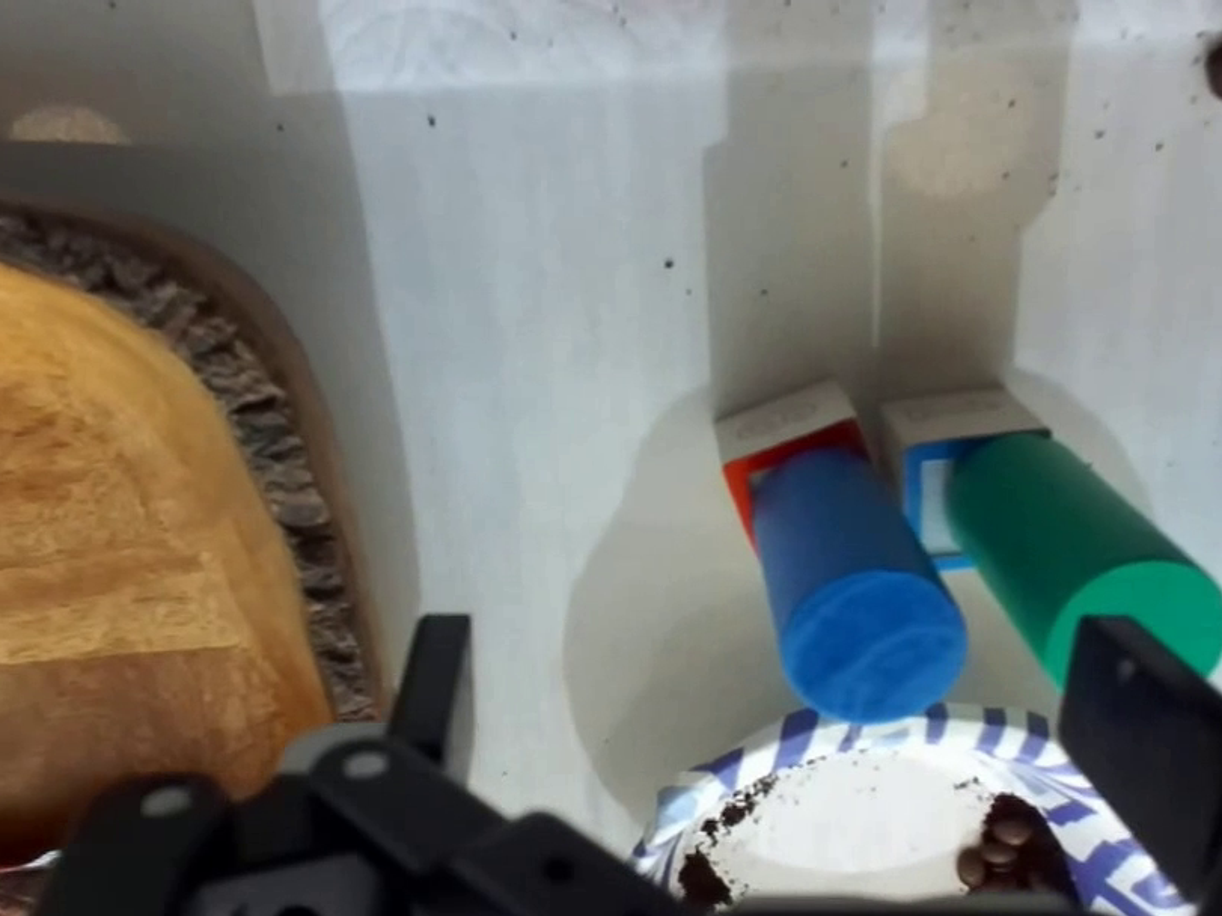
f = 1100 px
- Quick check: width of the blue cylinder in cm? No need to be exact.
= 3
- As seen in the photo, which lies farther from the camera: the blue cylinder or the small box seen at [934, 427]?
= small box
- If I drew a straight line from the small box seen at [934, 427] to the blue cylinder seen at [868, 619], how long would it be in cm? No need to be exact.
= 7
